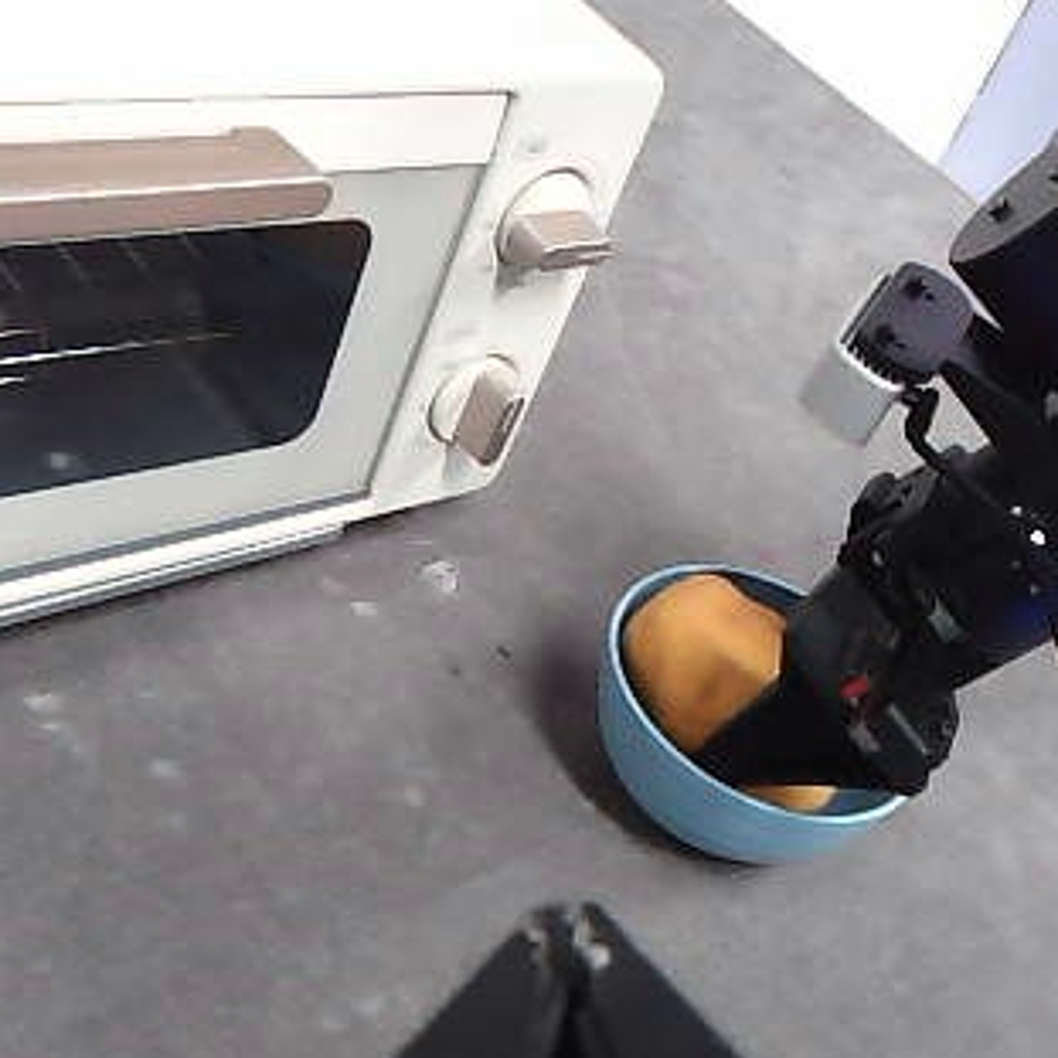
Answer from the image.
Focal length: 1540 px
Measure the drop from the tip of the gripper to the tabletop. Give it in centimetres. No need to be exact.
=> About 29 centimetres
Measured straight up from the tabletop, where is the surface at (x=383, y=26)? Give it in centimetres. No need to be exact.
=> About 21 centimetres
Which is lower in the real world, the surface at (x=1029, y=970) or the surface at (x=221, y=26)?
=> The surface at (x=1029, y=970)
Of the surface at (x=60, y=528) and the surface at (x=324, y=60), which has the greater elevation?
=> The surface at (x=324, y=60)
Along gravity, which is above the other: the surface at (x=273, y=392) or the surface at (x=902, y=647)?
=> The surface at (x=902, y=647)
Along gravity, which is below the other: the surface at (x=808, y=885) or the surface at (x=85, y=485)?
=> The surface at (x=808, y=885)
